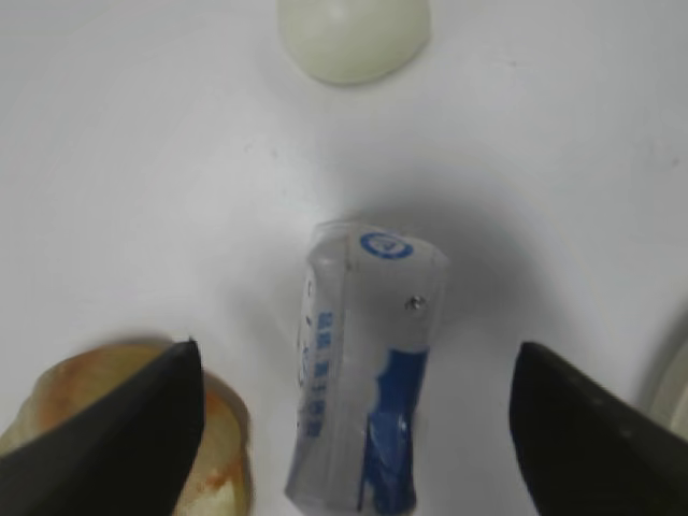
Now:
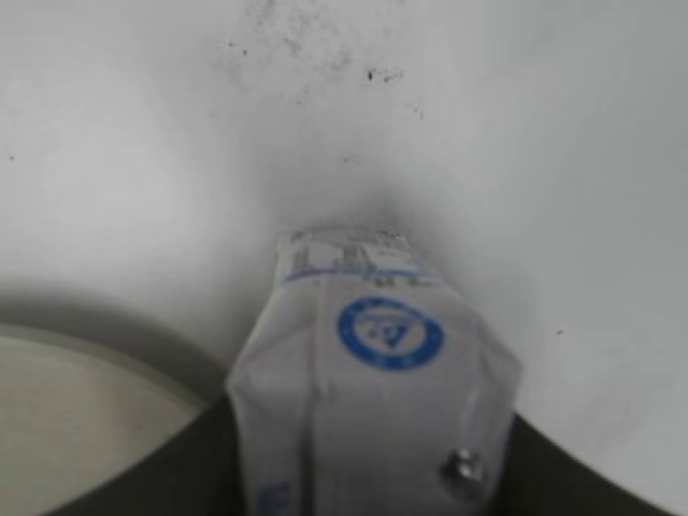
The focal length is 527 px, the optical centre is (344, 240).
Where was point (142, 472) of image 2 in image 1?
on the gripper
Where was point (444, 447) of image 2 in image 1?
on the gripper
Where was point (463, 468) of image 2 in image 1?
on the gripper
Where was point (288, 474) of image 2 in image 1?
moved
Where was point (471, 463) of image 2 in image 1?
on the gripper
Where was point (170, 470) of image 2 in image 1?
on the gripper
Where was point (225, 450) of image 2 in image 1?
on the gripper
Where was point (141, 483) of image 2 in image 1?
on the gripper
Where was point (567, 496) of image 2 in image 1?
on the gripper
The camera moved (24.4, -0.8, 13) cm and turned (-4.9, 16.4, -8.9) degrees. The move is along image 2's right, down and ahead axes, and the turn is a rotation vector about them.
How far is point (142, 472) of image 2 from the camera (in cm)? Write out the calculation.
Same point in image 1: it moves with the camera, so can't triangulate
Depth: about 7.1 cm
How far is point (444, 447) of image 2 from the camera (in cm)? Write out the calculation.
Same point in image 1: it moves with the camera, so can't triangulate
Depth: about 7.6 cm
